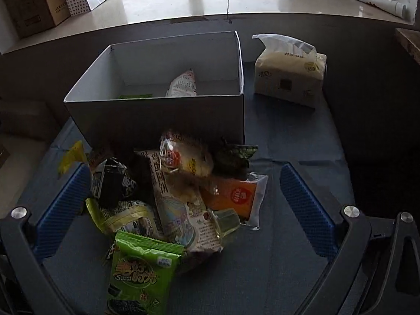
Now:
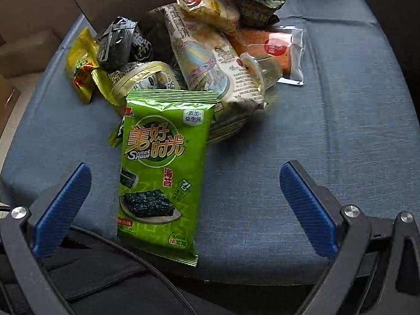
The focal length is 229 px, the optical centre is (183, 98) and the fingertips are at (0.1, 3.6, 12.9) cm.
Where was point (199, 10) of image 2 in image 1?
[177, 172]
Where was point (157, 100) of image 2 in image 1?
[139, 244]
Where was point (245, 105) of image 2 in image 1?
[204, 252]
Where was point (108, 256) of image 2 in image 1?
out of view
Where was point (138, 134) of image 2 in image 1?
[123, 265]
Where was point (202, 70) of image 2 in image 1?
[174, 224]
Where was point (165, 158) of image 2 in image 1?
[142, 283]
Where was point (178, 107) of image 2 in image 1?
[154, 253]
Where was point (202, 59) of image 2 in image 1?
[175, 214]
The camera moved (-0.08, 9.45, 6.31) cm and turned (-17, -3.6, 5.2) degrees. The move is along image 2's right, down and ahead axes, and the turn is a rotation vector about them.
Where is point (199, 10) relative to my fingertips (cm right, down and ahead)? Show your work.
Match in image 1: (177, 172)
Lens distortion: too large to triangulate
Estimated depth ≈ 21.7 cm
Right of the camera ≈ 1.7 cm
Down from the camera ≈ -8.8 cm
Offset = (right, down, depth) - fingertips = (1.7, -8.8, 21.7) - (0.1, 3.6, 12.9) = (1.6, -12.4, 8.8) cm
Between the fingers? no
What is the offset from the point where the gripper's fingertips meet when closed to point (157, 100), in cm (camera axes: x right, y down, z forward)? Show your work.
Match in image 1: (139, 244)
Lens distortion: too large to triangulate
Estimated depth ≈ 19.0 cm
Right of the camera = (x - centre x) × depth / focal length = (157 - 183) × 19.0 / 229 = -2.2 cm
Down from the camera = (y - centre y) × depth / focal length = (100 - 98) × 19.0 / 229 = 0.2 cm
Offset = (right, down, depth) - fingertips = (-2.2, 0.2, 19.0) - (0.1, 3.6, 12.9) = (-2.3, -3.4, 6.1) cm
Between the fingers? no
